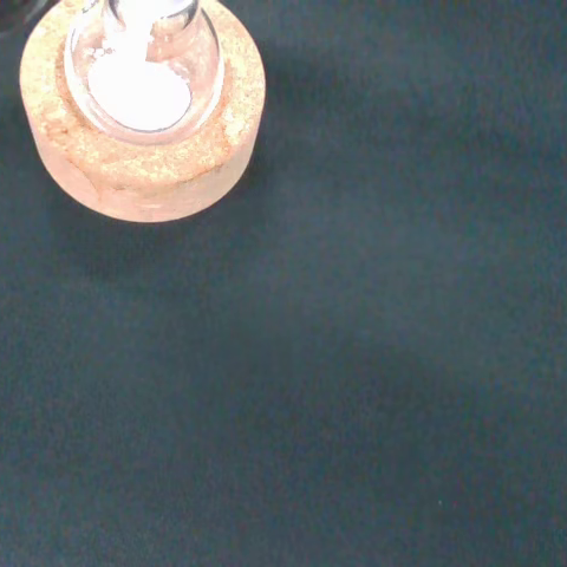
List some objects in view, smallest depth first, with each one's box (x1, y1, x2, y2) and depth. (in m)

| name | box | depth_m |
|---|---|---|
| glass flask | [64, 0, 224, 144] | 0.221 |
| round cork stand | [20, 0, 266, 222] | 0.221 |

